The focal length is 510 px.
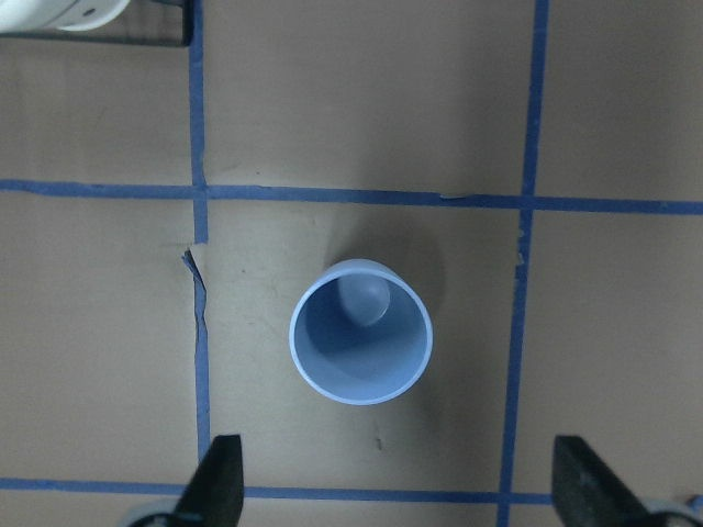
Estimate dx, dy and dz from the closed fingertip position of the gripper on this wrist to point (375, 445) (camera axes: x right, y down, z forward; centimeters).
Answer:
(0.4, 8.6, 24.6)

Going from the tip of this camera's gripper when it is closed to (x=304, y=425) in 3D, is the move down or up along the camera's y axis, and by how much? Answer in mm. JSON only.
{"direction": "down", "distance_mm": 69}

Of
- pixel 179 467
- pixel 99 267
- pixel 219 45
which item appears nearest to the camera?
pixel 219 45

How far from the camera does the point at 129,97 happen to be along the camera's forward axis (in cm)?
36.0

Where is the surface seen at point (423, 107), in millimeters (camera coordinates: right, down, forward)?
(49, -113, 363)

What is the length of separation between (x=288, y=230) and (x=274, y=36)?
0.443ft

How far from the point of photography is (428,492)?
1.356ft

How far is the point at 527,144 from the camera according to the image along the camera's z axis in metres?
0.369

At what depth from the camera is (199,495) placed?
114 millimetres

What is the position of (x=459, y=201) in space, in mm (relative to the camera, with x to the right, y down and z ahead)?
(77, -47, 375)

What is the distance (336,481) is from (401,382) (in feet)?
0.533

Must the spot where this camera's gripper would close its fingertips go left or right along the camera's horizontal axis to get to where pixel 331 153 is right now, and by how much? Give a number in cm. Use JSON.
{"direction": "left", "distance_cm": 2.9}

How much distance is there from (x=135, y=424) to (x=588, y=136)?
1.332 ft

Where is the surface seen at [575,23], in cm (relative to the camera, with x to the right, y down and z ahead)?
(15.5, -17.0, 35.6)

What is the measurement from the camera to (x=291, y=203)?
0.373 meters

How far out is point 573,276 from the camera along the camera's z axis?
38.5cm

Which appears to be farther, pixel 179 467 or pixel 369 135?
pixel 179 467

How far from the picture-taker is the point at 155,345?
390 mm

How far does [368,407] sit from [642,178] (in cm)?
26.8

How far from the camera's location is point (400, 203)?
0.374 metres

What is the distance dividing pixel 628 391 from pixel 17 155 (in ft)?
1.620

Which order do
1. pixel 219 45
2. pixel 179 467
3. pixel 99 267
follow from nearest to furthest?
pixel 219 45
pixel 99 267
pixel 179 467

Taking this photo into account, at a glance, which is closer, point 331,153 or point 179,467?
point 331,153

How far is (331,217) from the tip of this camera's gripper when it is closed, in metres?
0.236

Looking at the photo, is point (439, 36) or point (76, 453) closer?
point (439, 36)

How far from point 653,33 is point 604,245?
6.01 inches

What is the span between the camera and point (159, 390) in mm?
396
